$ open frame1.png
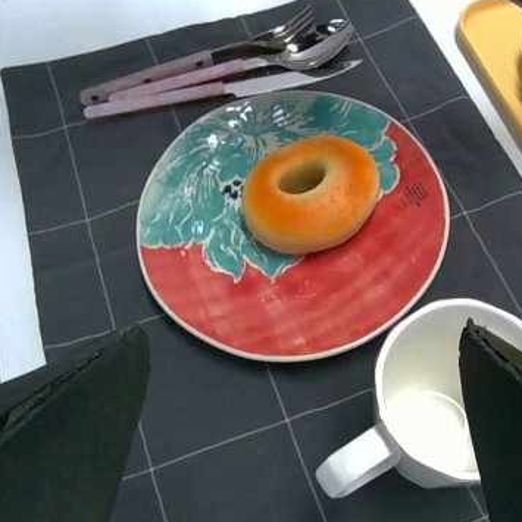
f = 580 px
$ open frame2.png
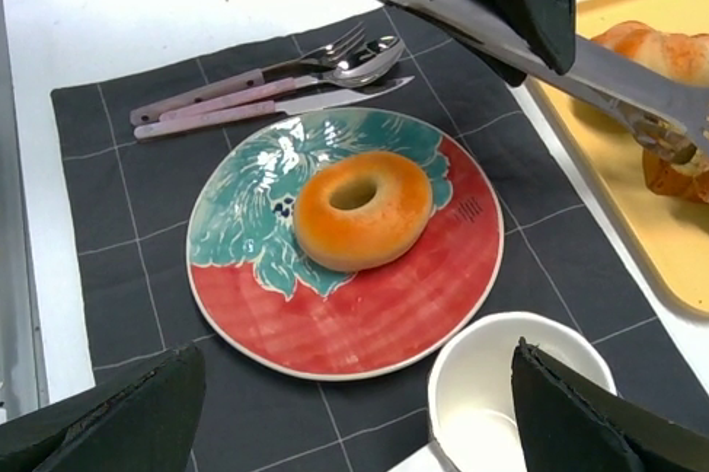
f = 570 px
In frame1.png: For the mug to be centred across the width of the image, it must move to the left.
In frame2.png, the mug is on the right.
